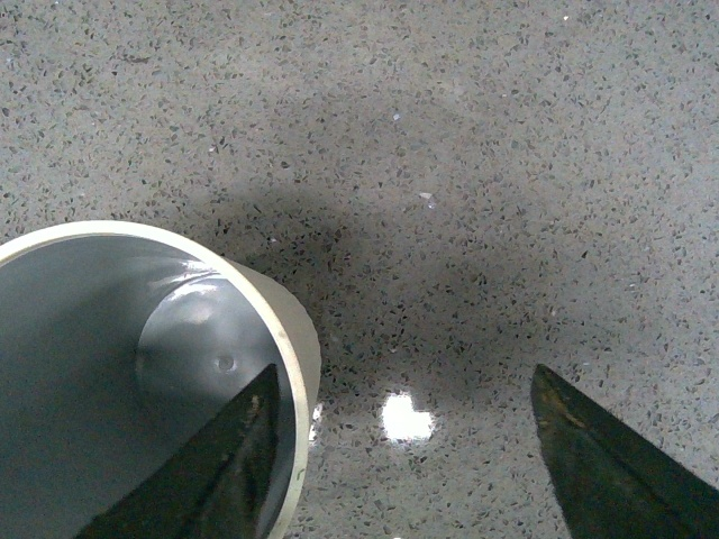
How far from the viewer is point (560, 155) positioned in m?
0.189

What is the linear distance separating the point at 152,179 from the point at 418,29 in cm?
12.8

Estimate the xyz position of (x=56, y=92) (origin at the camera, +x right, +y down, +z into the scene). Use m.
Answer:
(-0.125, -0.075, 0.182)

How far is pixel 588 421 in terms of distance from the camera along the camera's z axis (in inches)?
3.11

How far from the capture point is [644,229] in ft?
0.619

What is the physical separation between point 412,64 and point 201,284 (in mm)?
127

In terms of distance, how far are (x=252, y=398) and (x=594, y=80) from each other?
0.639 feet

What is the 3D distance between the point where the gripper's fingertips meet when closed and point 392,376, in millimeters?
82

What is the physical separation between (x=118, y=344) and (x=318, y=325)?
0.073 meters

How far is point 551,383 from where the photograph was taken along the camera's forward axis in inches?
3.61

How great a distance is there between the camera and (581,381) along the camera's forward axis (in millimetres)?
183

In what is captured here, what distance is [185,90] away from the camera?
184 millimetres

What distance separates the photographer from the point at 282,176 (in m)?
0.183

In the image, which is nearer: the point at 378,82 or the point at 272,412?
the point at 272,412

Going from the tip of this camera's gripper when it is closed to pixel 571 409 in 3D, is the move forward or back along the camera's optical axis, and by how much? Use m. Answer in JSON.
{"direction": "back", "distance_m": 0.017}

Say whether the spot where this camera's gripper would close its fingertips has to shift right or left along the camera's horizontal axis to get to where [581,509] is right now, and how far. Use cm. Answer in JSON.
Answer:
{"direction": "right", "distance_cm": 3.3}

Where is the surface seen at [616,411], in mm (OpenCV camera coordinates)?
(106, 56, 183)

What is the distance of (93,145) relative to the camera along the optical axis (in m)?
0.181

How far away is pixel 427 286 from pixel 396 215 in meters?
0.032

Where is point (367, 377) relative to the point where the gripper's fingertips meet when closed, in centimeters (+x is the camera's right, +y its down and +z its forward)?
(-0.5, 1.9, 7.9)

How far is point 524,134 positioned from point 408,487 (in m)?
0.154

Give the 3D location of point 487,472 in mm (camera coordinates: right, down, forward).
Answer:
(51, 80, 180)

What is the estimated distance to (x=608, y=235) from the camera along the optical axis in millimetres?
188

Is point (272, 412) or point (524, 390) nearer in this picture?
point (272, 412)
